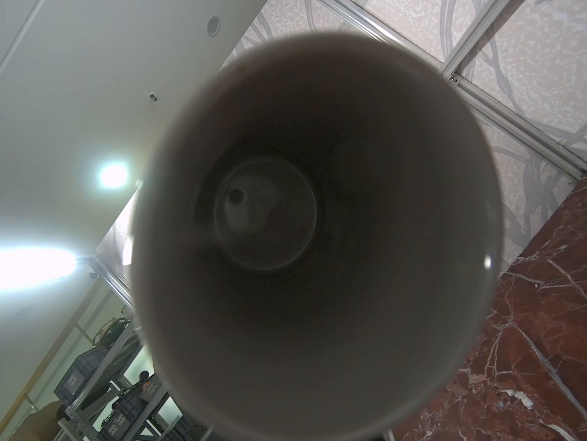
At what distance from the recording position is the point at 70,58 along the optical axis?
4.301 feet

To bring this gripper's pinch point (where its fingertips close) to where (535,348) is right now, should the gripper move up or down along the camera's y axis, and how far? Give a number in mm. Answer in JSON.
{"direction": "down", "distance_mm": 146}

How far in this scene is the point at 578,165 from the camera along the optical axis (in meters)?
0.604

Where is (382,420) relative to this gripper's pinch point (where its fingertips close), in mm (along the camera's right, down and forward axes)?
(22, -11, -41)

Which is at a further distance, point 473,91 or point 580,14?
point 473,91

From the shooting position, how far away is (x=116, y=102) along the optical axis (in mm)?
1639

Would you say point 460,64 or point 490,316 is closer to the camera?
point 490,316

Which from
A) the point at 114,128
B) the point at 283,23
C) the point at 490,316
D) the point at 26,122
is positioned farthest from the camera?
the point at 114,128

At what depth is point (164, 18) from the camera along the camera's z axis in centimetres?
156.0

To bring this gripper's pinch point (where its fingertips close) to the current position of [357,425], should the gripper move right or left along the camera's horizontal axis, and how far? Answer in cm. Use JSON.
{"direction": "right", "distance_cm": 1.6}

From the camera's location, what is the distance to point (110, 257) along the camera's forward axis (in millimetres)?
780

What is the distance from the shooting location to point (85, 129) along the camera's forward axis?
1.577m

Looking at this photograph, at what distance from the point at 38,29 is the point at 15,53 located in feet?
0.485

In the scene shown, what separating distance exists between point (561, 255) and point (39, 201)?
2420mm

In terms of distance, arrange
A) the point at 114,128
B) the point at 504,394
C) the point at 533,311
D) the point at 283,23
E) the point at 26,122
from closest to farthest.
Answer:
the point at 504,394
the point at 533,311
the point at 283,23
the point at 26,122
the point at 114,128

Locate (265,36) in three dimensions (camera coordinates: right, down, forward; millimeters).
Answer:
(-89, -527, 763)

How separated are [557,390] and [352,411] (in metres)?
0.495

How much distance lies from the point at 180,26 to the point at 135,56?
350mm

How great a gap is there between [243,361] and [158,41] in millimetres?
2118

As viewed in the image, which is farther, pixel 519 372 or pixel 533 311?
pixel 533 311

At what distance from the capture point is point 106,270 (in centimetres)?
76.5

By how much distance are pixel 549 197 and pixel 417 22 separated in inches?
20.74

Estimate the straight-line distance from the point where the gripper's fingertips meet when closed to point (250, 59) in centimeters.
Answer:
9.3

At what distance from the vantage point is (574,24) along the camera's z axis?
430 mm

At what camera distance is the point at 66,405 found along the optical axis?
2061mm

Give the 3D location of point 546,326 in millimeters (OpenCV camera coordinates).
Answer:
(426, 166, 423)

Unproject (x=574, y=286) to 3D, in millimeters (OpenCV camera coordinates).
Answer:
(477, 104, 428)
